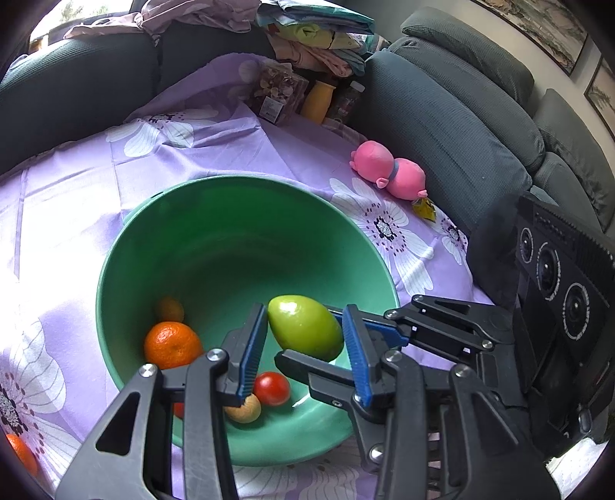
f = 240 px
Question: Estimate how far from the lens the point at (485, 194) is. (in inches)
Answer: Roughly 18.7 inches

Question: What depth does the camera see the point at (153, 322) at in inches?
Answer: Roughly 5.7 inches

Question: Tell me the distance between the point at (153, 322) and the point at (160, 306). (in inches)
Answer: Roughly 0.5 inches

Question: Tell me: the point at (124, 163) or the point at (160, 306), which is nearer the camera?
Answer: The point at (160, 306)

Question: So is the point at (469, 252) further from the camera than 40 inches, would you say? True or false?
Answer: False

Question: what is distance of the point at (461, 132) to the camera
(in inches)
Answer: Roughly 19.3 inches

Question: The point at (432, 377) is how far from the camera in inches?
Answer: Roughly 2.7 inches

